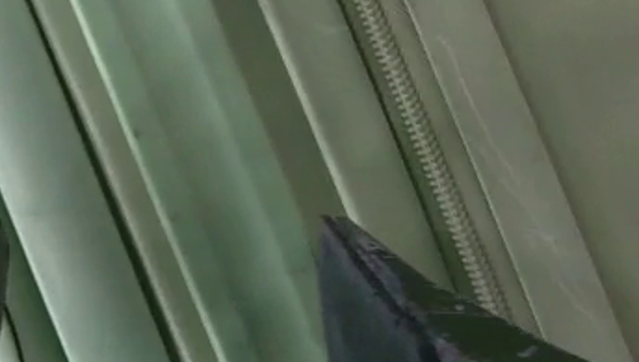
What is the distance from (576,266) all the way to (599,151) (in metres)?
0.029

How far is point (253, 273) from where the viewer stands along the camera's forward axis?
0.167 meters

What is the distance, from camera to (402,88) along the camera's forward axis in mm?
179

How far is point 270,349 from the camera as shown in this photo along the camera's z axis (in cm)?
16.8

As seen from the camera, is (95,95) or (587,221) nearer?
(95,95)

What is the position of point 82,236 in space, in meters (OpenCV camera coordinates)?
(-0.050, 0.012, 0.166)

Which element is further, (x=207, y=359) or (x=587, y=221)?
(x=587, y=221)

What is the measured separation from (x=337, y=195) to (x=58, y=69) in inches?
2.62

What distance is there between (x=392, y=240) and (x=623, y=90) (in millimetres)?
64

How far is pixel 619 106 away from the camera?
197mm

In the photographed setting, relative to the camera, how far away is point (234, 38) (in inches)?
6.76

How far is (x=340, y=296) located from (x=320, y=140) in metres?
0.046

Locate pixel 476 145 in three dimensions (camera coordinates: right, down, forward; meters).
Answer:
(0.032, -0.008, 0.181)

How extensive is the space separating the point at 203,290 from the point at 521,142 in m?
0.075

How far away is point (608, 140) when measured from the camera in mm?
196

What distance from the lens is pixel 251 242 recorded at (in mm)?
166

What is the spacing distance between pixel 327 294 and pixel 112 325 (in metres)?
0.049

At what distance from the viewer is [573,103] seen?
0.193m

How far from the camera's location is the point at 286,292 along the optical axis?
16.8 centimetres

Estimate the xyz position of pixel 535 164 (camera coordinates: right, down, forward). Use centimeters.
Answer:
(4.5, -0.4, 18.3)
